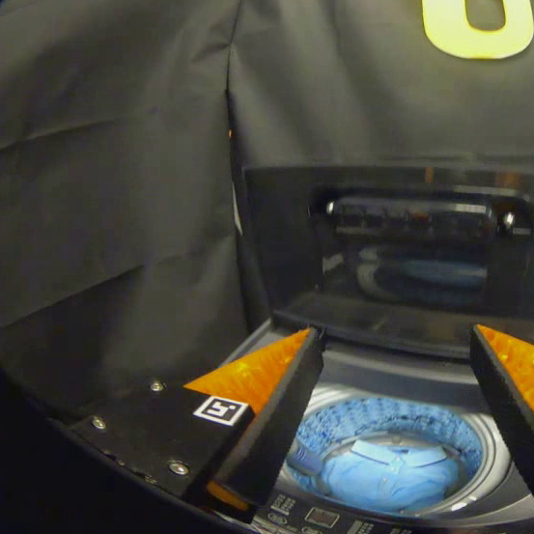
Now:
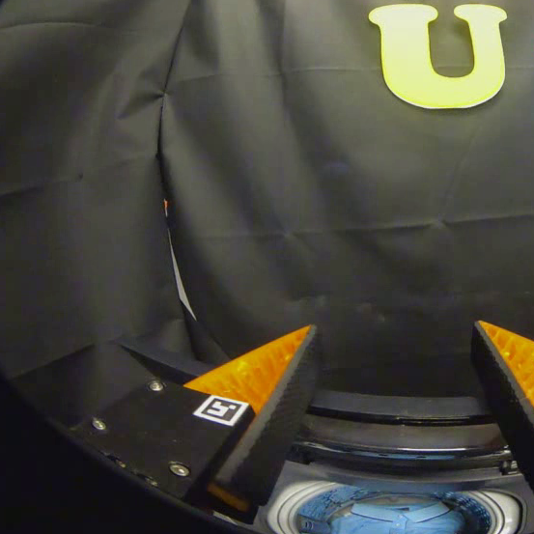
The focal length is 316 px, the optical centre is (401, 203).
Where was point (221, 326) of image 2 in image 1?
[269, 244]
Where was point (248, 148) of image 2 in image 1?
[306, 87]
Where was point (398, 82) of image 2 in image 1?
[437, 34]
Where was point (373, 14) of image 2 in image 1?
out of view
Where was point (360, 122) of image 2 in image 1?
[404, 67]
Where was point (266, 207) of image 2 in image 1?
[319, 136]
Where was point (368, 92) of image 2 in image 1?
[411, 43]
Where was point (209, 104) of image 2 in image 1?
[272, 52]
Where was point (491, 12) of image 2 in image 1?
out of view
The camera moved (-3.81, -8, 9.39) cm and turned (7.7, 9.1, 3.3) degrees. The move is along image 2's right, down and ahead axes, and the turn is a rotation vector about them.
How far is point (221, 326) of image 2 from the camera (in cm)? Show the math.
Same point in image 1: (269, 244)
Lens distortion: too large to triangulate
Estimated depth: about 59.1 cm
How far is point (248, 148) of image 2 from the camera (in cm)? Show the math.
Same point in image 1: (306, 87)
Lens distortion: too large to triangulate
Estimated depth: about 58.0 cm
